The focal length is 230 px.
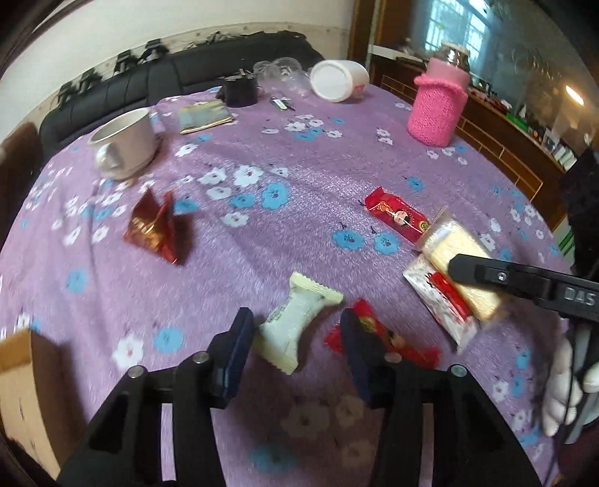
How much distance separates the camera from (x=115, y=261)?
144mm

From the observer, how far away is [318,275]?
0.153 meters

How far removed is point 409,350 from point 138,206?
21.1cm

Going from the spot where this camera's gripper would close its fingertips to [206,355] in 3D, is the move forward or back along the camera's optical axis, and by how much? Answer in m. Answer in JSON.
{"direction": "back", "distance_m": 0.057}

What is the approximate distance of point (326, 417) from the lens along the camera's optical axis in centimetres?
10.1

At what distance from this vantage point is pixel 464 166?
264 millimetres

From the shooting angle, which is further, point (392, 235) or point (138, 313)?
point (392, 235)

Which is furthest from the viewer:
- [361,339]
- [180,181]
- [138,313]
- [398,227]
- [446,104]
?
[446,104]

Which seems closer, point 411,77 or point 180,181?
point 180,181

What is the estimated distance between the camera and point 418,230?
0.529 ft

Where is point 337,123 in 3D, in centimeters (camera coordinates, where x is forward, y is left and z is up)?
(29.3, -5.8, 18.8)

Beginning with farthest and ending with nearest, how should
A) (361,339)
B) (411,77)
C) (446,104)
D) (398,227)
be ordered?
(411,77) > (446,104) > (398,227) > (361,339)

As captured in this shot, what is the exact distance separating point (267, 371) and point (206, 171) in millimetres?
185

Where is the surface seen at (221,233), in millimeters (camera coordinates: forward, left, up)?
(165, 56, 15)

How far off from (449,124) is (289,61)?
1.003 feet

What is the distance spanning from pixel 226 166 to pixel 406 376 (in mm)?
211

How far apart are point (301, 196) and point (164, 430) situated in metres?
0.199

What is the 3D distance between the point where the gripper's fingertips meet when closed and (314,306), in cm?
1.1

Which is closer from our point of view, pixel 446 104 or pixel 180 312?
pixel 180 312

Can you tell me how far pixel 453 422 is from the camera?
0.143 feet

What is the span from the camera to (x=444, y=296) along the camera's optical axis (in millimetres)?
130

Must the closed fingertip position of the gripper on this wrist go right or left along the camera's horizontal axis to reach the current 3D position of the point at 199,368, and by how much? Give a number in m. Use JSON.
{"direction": "left", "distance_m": 0.033}

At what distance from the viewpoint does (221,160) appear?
0.672 ft

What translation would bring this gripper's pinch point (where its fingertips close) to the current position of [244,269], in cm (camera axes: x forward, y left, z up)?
(2.0, 3.5, 2.5)

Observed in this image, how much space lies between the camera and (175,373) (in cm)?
6.5

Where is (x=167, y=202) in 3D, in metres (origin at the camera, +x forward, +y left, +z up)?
(0.140, 0.091, 0.036)

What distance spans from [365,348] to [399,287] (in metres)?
0.081
